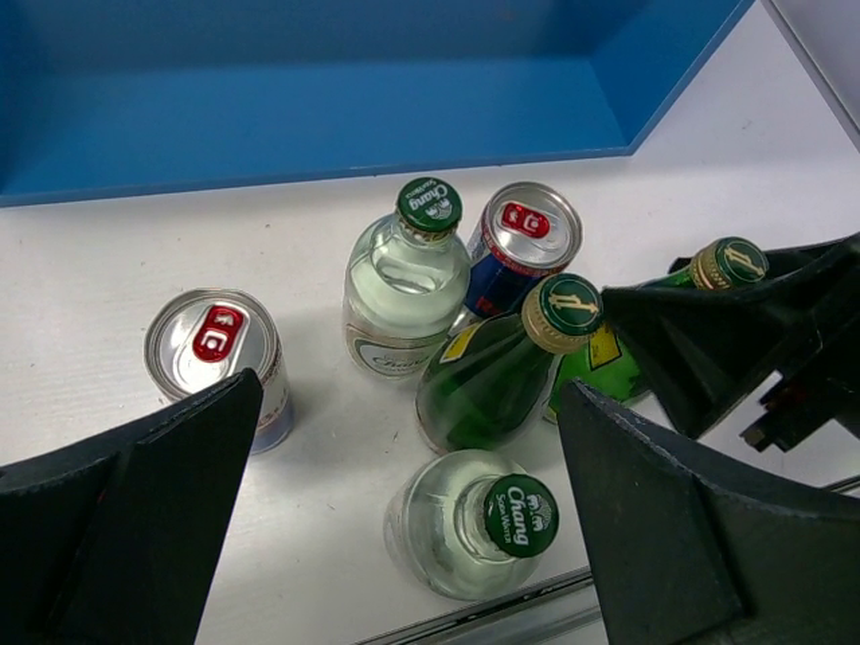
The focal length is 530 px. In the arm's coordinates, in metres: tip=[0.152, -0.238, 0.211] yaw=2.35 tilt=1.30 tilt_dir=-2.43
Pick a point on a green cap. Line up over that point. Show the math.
Green cap: at (520, 509)
Going straight down, the gripper lands at: (347, 479)
Offset right in the picture ≈ 0.045 m
Offset up in the picture ≈ -0.029 m
Picture right, in the arm's axes = (cos(yaw), sin(yaw)) = (cos(2.35), sin(2.35)) = (-0.703, 0.711)
Picture up, in the arm's axes = (-sin(yaw), cos(yaw)) = (-0.711, -0.703)
Move = offset right · picture right + offset up · picture up = 0.045 · (-0.703, 0.711) + (-0.029) · (-0.711, -0.703) = (-0.011, 0.052) m
New position = tip + move = (0.152, -0.238) + (-0.011, 0.052) = (0.141, -0.186) m
Distance to move = √((-0.011)² + 0.052²) = 0.053 m
Lined up already (within 0.02 m)? 0.053 ≥ 0.02, so no
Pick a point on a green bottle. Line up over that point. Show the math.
Green bottle: at (481, 386)
Going straight down, the gripper lands at: (347, 479)
Offset right in the picture ≈ 0.049 m
Offset up in the picture ≈ 0.029 m
Picture right, in the arm's axes = (cos(yaw), sin(yaw)) = (cos(2.35), sin(2.35)) = (-0.703, 0.711)
Picture up, in the arm's axes = (-sin(yaw), cos(yaw)) = (-0.711, -0.703)
Move = offset right · picture right + offset up · picture up = 0.049 · (-0.703, 0.711) + 0.029 · (-0.711, -0.703) = (-0.055, 0.014) m
New position = tip + move = (0.152, -0.238) + (-0.055, 0.014) = (0.097, -0.224) m
Distance to move = √((-0.055)² + 0.014²) = 0.057 m
Lined up already (within 0.02 m)? 0.057 ≥ 0.02, so no
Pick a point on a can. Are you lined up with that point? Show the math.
Can: at (210, 335)
Going straight down, the gripper lands at: (347, 479)
Offset right in the picture ≈ -0.070 m
Offset up in the picture ≈ 0.038 m
Picture right, in the arm's axes = (cos(yaw), sin(yaw)) = (cos(2.35), sin(2.35)) = (-0.703, 0.711)
Picture up, in the arm's axes = (-sin(yaw), cos(yaw)) = (-0.711, -0.703)
Move = offset right · picture right + offset up · picture up = -0.070 · (-0.703, 0.711) + 0.038 · (-0.711, -0.703) = (0.022, -0.076) m
New position = tip + move = (0.152, -0.238) + (0.022, -0.076) = (0.174, -0.314) m
Distance to move = √(0.022² + (-0.076)²) = 0.079 m
Lined up (within 0.02 m)? 0.079 ≥ 0.02, so no
